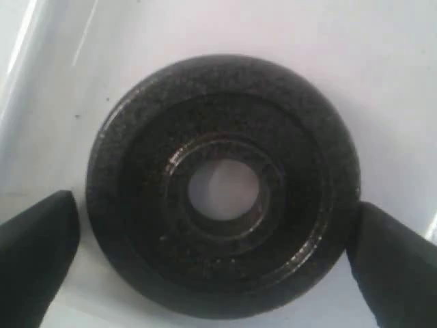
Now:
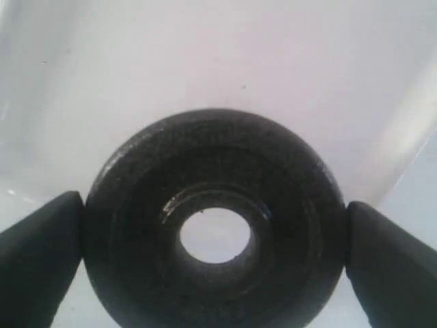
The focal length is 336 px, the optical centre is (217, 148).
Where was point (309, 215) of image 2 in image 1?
moved
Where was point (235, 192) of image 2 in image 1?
moved
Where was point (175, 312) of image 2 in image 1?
moved
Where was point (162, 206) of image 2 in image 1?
moved
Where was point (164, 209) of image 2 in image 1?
moved
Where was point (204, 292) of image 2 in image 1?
moved
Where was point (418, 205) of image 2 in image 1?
out of view
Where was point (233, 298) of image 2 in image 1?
moved
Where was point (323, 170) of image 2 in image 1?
moved
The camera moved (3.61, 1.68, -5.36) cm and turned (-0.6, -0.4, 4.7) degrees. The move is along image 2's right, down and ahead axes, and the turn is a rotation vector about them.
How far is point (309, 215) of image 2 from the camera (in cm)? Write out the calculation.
Same point in image 1: it moved, so can't triangulate
Estimated depth ≈ 10.2 cm
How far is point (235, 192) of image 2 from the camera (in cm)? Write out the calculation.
Same point in image 1: it moved, so can't triangulate
Estimated depth ≈ 10.2 cm
